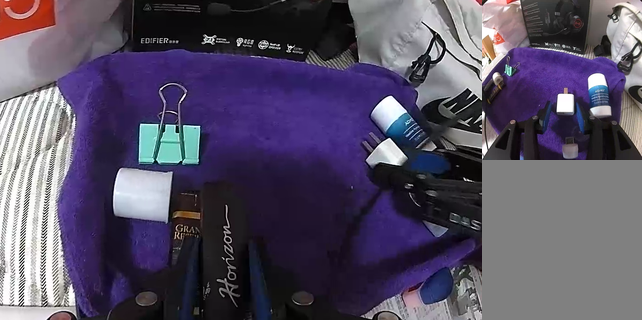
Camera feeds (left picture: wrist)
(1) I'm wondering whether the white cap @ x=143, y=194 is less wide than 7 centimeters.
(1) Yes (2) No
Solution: 1
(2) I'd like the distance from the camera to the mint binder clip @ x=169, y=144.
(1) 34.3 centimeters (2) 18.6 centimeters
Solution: 2
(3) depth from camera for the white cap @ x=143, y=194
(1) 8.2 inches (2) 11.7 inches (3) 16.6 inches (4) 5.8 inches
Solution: 4
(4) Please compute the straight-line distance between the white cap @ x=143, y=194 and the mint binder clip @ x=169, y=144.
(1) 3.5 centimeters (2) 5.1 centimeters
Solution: 2
